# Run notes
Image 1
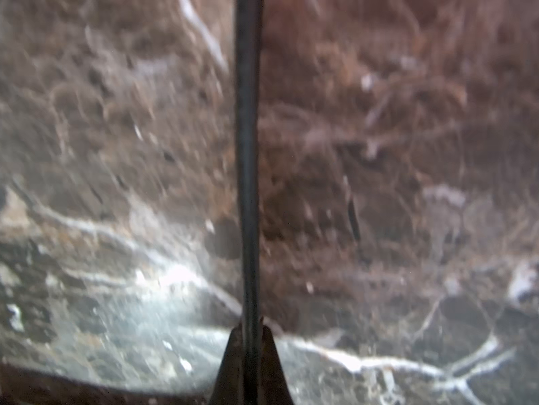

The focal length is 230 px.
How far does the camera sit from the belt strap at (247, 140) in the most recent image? 3.1 inches
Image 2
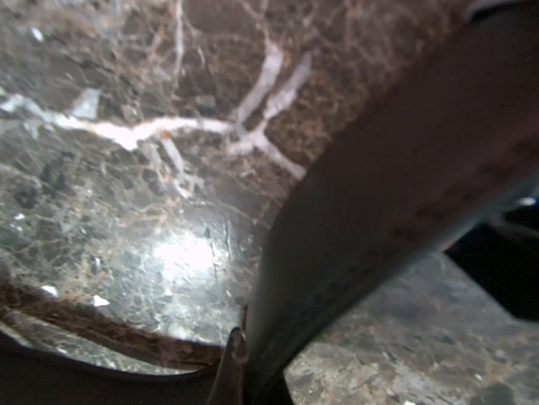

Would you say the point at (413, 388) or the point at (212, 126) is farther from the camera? the point at (413, 388)
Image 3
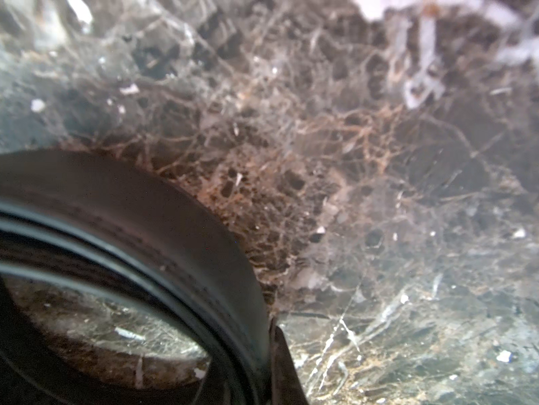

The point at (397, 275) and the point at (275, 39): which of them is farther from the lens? the point at (397, 275)
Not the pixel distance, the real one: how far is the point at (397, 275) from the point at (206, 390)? 3.2 inches
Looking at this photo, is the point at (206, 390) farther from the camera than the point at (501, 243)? nope
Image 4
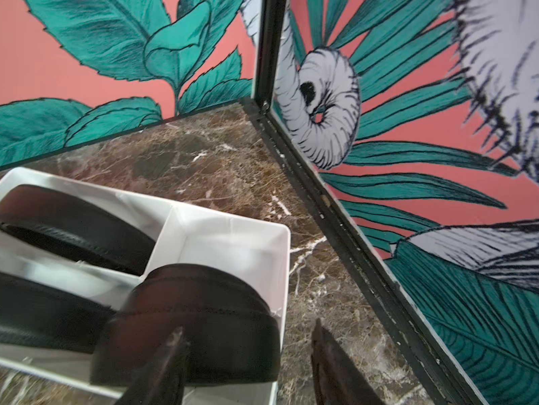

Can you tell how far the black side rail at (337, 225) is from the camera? 14.4 inches
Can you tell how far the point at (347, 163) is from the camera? 14.5 inches
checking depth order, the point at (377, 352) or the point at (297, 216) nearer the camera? the point at (377, 352)
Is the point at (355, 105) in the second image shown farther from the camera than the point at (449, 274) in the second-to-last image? nope
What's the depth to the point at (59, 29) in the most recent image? 10.7 inches
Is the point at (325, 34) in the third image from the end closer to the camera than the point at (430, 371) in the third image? yep
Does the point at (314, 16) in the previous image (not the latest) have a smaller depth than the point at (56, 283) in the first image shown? yep
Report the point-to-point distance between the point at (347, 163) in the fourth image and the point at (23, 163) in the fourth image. 20.3 inches
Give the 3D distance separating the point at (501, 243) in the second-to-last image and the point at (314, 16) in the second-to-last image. 4.0 inches
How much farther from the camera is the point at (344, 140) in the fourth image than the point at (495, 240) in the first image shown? 10.4 inches
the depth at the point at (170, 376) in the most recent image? 2.8 inches
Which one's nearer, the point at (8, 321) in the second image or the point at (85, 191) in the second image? the point at (85, 191) in the second image
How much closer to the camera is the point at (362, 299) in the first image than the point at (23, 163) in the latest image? 9.1 inches
